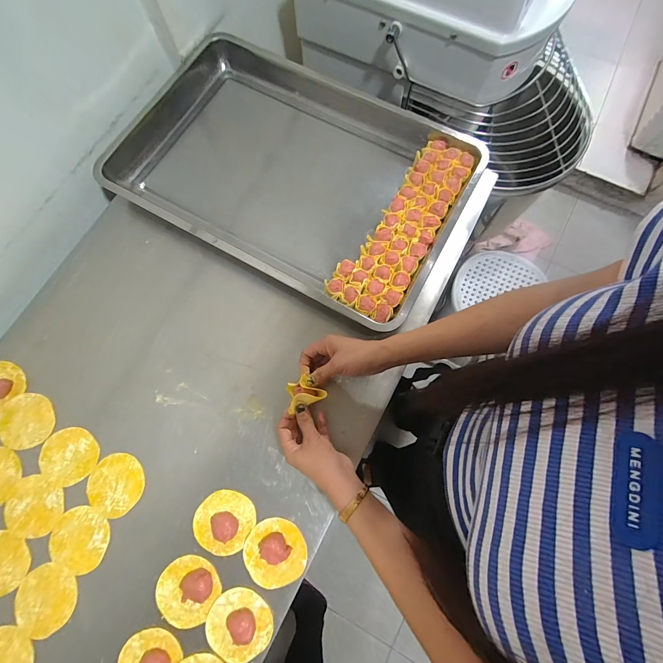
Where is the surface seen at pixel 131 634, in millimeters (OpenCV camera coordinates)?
(-265, 401, 432)

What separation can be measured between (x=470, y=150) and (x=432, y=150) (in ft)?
0.21

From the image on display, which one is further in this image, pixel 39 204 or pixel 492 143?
pixel 492 143

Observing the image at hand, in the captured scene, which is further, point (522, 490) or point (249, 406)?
point (249, 406)

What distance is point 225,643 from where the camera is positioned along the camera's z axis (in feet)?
1.38

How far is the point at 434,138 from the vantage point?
58.9cm

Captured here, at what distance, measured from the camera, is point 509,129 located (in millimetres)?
709

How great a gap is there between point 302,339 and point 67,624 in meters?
0.49

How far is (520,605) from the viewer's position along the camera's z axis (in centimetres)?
16.1

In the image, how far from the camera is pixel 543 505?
170 mm

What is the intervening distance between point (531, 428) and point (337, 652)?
130.7cm

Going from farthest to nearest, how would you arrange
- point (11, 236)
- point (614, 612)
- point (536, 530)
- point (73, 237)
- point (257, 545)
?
point (73, 237), point (11, 236), point (257, 545), point (536, 530), point (614, 612)

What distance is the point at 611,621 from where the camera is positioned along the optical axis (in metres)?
0.13

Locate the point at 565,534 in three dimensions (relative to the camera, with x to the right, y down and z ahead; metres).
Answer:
(0.112, 0.097, 0.156)

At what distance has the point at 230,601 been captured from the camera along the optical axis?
435 mm

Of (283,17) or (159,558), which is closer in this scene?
(159,558)

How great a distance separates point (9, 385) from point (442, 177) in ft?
2.54

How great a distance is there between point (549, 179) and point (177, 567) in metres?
1.06

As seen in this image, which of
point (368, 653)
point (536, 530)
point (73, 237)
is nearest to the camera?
point (536, 530)

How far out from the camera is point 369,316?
507 mm

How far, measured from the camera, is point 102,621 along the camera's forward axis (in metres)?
0.44

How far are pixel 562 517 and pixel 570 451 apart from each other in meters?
0.03

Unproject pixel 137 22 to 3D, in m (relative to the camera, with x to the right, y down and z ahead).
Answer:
(-0.329, -0.523, 0.553)
